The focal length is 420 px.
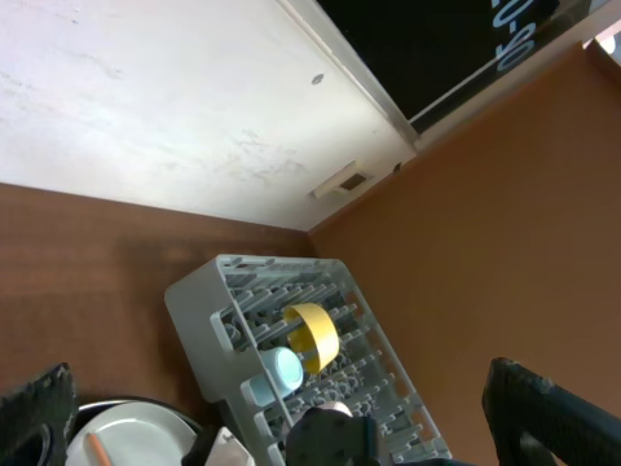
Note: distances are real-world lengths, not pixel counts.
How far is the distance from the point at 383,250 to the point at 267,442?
681 mm

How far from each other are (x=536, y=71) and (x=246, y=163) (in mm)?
743

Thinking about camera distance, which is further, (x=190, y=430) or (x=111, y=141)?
(x=111, y=141)

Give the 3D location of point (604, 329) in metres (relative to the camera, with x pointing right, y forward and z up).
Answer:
(0.584, 0.869, -0.192)

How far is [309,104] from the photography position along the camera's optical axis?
2.129ft

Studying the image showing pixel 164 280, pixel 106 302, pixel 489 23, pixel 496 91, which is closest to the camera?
pixel 106 302

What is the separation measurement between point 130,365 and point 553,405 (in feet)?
1.608

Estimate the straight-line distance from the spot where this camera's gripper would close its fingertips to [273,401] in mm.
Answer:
455

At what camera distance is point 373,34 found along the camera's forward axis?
66.0 cm

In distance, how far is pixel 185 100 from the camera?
507 mm

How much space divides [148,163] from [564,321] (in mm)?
868

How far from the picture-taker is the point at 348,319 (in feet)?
2.972

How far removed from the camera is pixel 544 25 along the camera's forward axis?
89.9 centimetres

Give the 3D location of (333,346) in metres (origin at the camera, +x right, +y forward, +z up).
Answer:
(0.035, 0.676, -0.181)

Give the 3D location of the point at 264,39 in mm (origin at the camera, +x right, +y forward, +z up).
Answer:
(-54, 485, 225)

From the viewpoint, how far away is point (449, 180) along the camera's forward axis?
1.054 meters

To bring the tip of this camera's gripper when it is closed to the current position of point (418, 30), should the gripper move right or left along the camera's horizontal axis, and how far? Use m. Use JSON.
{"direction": "right", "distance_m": 0.187}

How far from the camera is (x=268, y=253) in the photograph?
937 mm

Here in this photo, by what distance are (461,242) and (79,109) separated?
852mm

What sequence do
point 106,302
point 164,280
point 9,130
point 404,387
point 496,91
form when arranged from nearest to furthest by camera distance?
point 9,130
point 106,302
point 164,280
point 404,387
point 496,91

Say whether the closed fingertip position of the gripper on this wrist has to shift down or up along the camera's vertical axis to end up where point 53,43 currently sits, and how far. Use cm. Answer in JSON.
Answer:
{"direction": "up", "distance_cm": 20.5}

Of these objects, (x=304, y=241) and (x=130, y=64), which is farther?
(x=304, y=241)

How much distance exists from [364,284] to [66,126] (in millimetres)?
818

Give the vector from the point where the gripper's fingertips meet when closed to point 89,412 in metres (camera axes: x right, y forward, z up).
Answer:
(-0.205, 0.294, -0.139)

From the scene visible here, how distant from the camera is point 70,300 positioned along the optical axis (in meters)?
0.458

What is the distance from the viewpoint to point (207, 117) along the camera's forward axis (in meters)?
0.553

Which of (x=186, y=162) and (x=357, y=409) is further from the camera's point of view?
(x=357, y=409)
